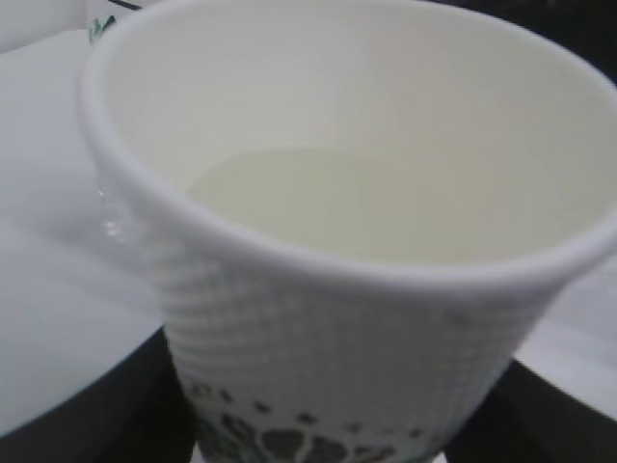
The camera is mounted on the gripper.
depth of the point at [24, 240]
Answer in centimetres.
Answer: 24.4 centimetres
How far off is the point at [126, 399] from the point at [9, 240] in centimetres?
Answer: 21.0 centimetres
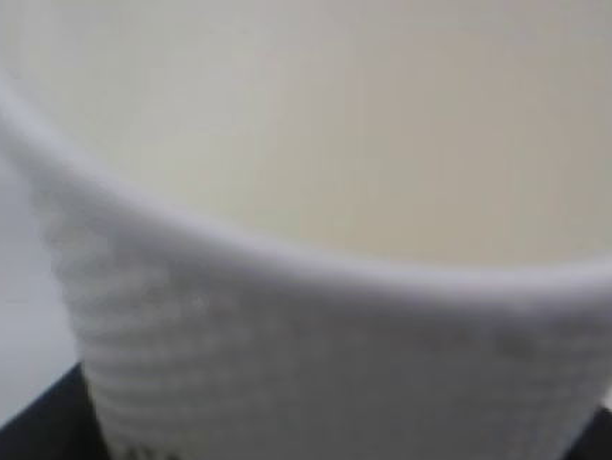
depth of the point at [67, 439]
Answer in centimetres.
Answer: 7.6 centimetres
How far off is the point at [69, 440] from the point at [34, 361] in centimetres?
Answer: 15.8 centimetres
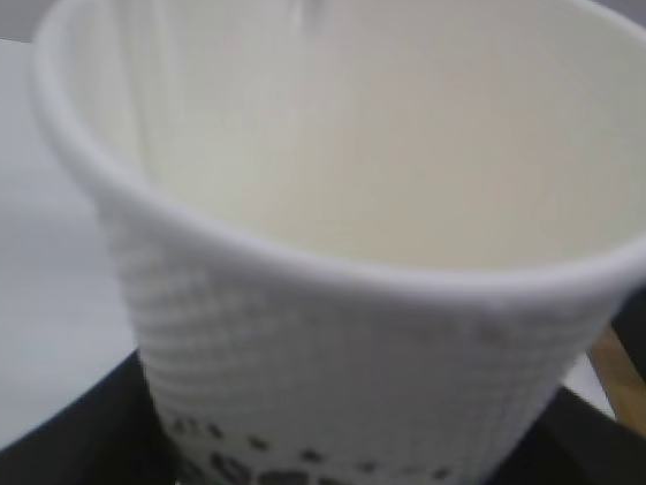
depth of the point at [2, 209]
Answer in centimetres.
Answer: 27.5 centimetres
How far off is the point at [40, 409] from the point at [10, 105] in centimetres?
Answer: 21.5 centimetres
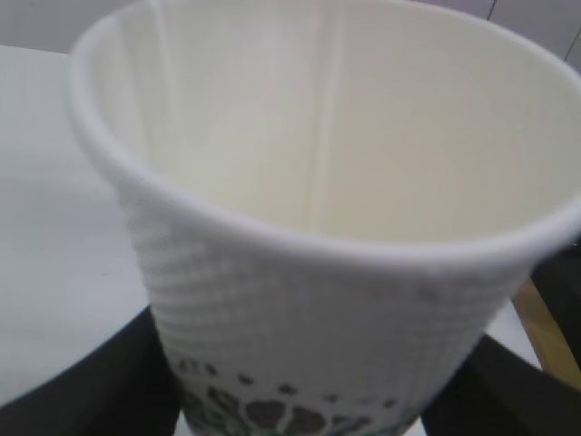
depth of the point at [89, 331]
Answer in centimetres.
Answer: 20.9 centimetres
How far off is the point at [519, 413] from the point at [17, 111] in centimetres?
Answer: 36.5 centimetres
